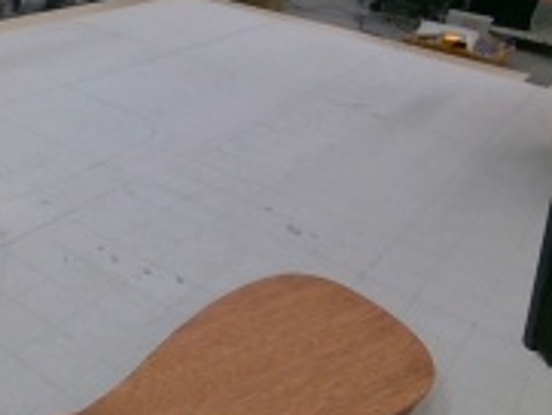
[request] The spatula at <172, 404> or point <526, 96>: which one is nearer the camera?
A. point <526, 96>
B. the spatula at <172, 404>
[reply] B
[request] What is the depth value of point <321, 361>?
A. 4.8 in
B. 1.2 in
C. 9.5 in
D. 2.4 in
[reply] C
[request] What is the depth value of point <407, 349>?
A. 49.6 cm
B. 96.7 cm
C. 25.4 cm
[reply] C
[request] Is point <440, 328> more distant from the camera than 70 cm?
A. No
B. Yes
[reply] A
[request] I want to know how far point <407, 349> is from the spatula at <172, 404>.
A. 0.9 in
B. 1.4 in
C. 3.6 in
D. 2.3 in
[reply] C
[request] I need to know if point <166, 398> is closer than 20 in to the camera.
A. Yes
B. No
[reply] A
